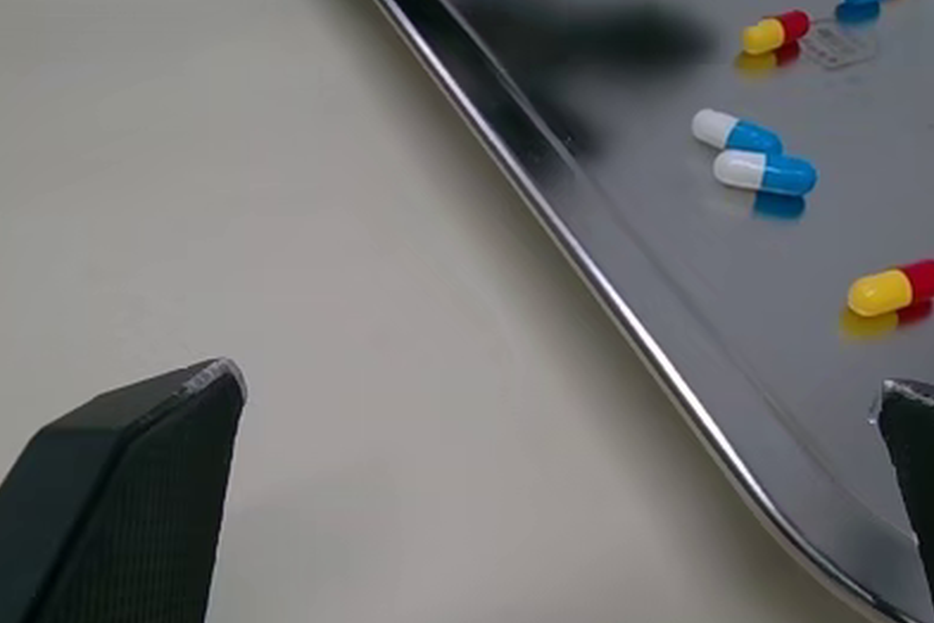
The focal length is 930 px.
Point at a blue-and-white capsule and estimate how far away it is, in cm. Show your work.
Position in the image: (721, 129)
Opposite edges: (692, 123), (782, 145)
Size in pixels = √((782 - 692)² + (145 - 123)²) = 93 px
Real size ≈ 2.1 cm
Distance = focal length × real size / size in pixels = 930 × 2.1 / 93 = 21.0 cm
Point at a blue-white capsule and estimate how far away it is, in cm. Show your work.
Position in the image: (742, 170)
Opposite edges: (714, 164), (815, 180)
Size in pixels = √((815 - 714)² + (180 - 164)²) = 102 px
Real size ≈ 2.1 cm
Distance = focal length × real size / size in pixels = 930 × 2.1 / 102 = 19.1 cm
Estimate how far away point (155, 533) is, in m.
0.076
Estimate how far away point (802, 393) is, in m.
0.170
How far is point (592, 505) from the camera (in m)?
0.150
